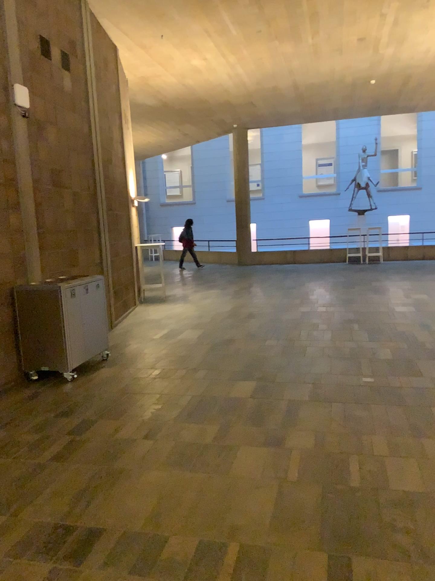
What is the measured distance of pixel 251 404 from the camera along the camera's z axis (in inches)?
160

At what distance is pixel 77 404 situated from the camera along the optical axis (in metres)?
4.27

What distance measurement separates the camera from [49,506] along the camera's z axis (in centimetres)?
271

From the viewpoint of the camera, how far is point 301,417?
12.3 ft

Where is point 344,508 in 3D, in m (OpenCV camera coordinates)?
(0.68, 1.19, 2.56)

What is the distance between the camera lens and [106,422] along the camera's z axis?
3.84m

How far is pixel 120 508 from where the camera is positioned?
2.66 m

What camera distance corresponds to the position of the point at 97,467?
312 cm

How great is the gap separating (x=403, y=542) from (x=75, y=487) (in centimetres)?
184

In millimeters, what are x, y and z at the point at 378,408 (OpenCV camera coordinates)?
(1295, 993, 3846)

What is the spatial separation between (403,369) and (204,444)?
2.30 m

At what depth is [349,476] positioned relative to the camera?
9.43ft

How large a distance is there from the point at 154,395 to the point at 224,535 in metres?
2.10

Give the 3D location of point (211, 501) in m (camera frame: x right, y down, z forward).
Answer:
(-0.03, 1.21, 2.68)

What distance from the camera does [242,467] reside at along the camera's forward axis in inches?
120
